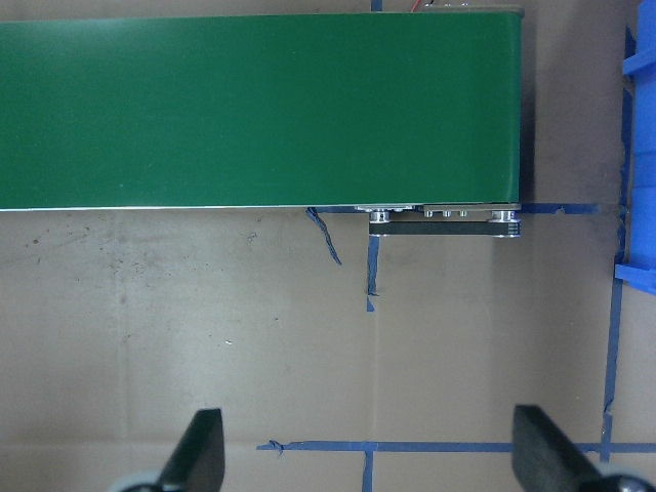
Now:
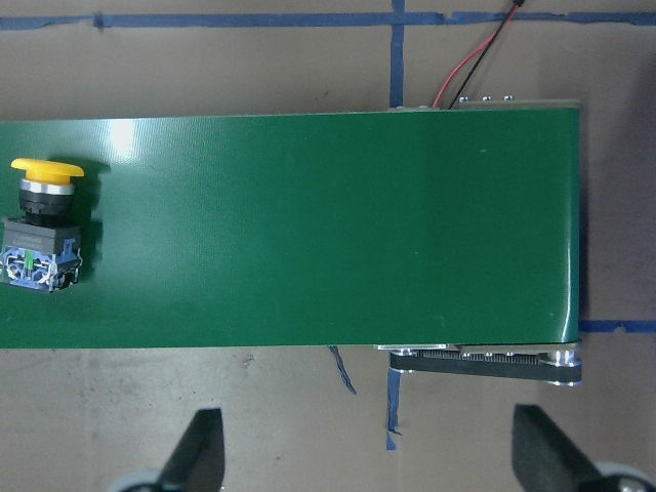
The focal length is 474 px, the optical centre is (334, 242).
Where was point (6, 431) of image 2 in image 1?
[48, 297]
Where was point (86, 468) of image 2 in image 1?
[116, 328]
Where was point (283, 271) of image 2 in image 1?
[281, 144]
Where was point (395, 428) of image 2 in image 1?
[373, 292]
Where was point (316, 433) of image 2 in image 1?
[308, 297]
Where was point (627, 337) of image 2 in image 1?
[566, 218]
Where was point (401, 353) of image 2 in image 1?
[377, 219]
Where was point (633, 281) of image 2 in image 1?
[572, 170]
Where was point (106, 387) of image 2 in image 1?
[132, 260]
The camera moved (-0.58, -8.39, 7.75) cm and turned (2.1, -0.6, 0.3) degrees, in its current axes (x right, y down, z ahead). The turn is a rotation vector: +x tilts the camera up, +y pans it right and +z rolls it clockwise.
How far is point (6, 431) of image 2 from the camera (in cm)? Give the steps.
In image 1: (48, 297)
Lens distortion: small
Without the rotation = (48, 297) rotated by (-2.1, 0.6, -0.3) degrees = (54, 316)
Disparity in y = 316 − 431 = -115 px
Pixels from centre = 316 − 242 = 74 px
Depth = (focal length × move down − pixels from centre × move ahead) / disparity = (474 × (-8.39) − 74 × 7.75) / (-115) = (-3976.86 − 573.5) / (-115) = -4550.36 / (-115) = 39.6 cm
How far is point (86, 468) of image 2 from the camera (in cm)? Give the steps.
In image 1: (116, 328)
Lens distortion: small
Without the rotation = (116, 328) rotated by (-2.1, 0.6, -0.3) degrees = (121, 347)
Disparity in y = 347 − 468 = -121 px
Pixels from centre = 347 − 242 = 105 px
Depth = (focal length × move down − pixels from centre × move ahead) / disparity = (474 × (-8.39) − 105 × 7.75) / (-121) = (-3976.86 − 813.75) / (-121) = -4790.61 / (-121) = 39.6 cm
